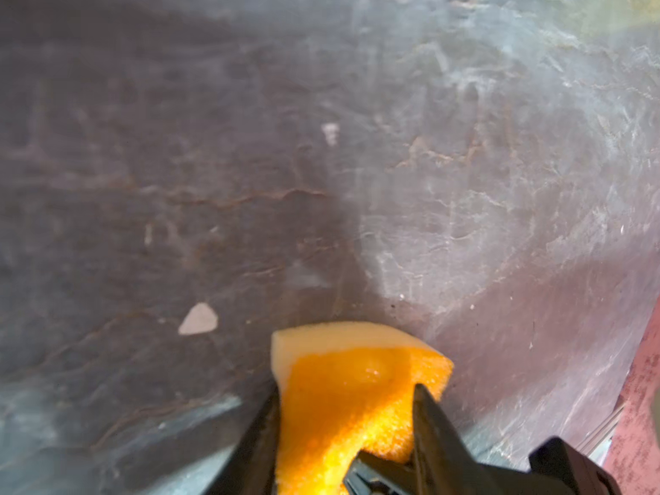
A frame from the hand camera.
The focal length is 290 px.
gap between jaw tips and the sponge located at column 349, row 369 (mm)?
13
